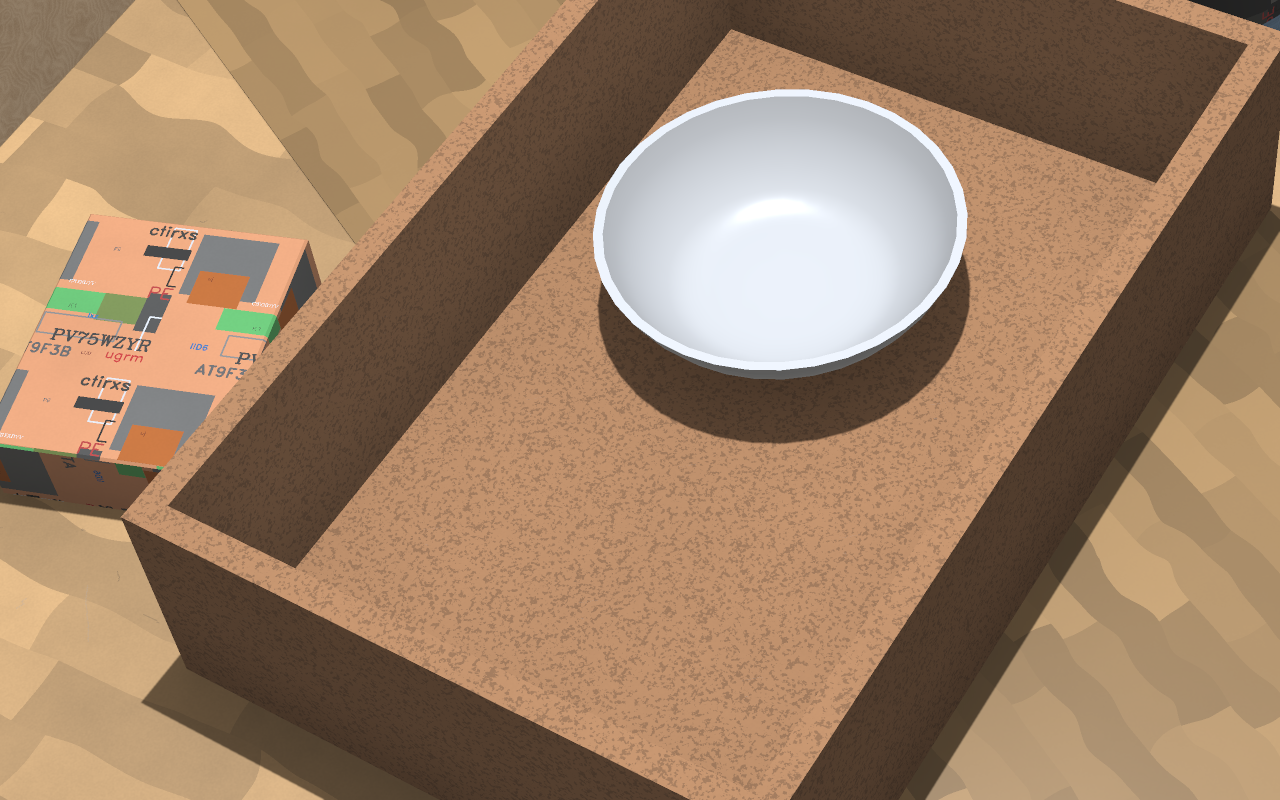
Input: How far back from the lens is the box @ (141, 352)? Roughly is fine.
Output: approx. 83 cm
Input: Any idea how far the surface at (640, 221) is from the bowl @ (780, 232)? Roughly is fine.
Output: approx. 5 cm
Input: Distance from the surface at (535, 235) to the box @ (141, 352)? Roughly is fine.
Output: approx. 13 cm
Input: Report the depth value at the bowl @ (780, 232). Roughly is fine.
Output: approx. 86 cm
